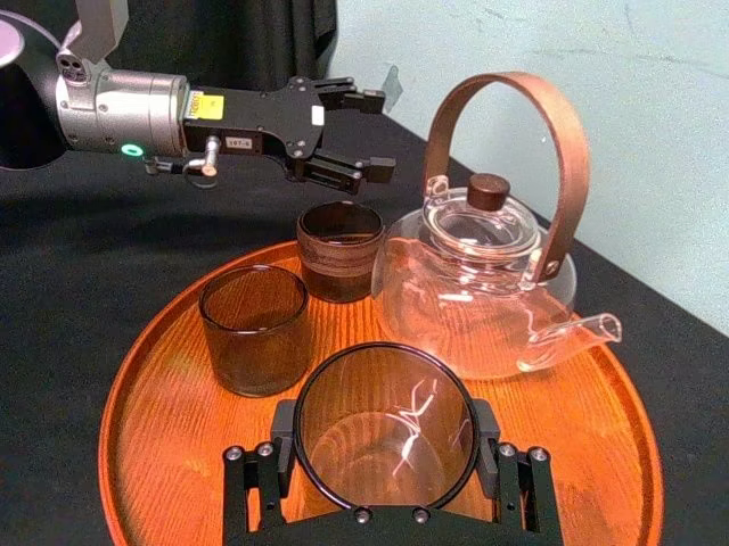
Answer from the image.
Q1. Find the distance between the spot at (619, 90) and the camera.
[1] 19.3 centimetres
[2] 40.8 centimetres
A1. 2

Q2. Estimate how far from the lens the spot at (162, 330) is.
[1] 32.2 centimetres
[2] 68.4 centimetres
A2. 1

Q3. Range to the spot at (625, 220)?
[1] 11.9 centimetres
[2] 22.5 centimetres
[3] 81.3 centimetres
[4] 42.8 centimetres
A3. 4

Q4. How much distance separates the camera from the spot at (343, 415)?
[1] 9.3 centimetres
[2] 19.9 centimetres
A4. 2

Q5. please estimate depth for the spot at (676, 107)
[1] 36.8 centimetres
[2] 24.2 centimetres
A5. 1

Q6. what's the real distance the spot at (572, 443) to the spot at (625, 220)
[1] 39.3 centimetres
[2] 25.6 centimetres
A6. 2

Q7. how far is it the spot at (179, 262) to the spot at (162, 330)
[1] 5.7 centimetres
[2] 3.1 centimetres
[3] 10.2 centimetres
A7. 3

